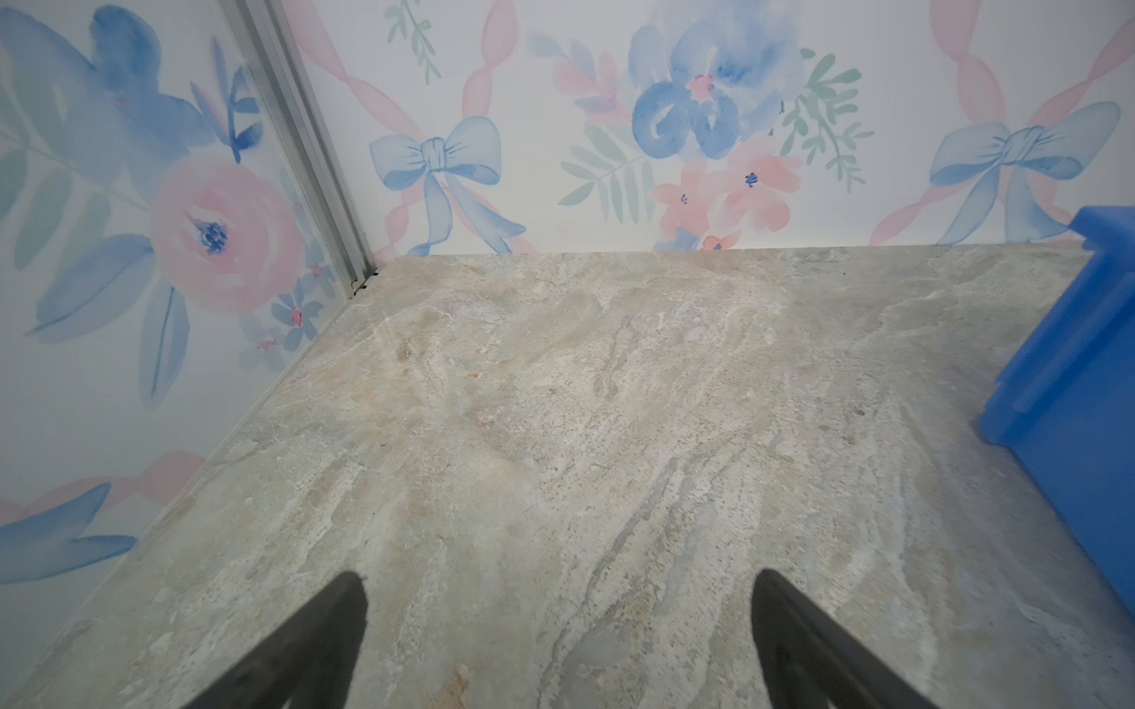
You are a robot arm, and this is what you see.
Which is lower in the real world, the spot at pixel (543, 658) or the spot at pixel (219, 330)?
spot at pixel (543, 658)
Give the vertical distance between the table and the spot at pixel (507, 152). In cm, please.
9.2
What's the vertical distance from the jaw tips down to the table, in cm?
9.4
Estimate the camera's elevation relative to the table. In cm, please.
19.3
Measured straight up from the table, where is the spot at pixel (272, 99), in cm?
15.3
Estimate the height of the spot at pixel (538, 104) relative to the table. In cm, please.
13.0
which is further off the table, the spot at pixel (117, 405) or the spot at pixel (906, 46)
spot at pixel (906, 46)
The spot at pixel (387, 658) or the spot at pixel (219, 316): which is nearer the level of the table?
spot at pixel (387, 658)
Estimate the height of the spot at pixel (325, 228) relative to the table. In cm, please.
4.2
